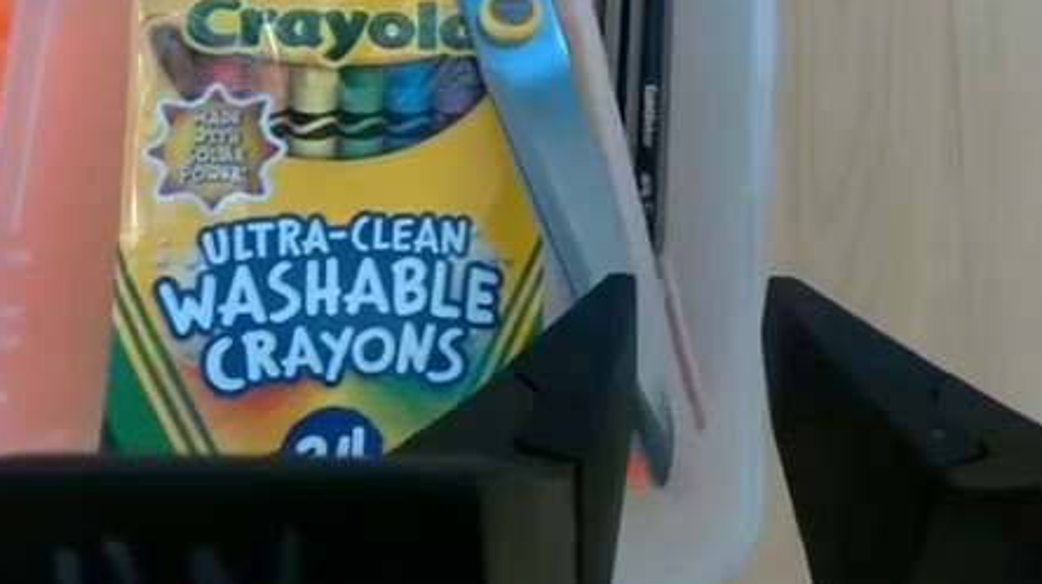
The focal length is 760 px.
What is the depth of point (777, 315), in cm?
9.4
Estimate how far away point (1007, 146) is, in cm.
19.5
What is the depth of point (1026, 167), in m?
0.195
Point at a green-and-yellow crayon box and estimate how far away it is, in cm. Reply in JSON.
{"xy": [332, 261], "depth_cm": 12.6}
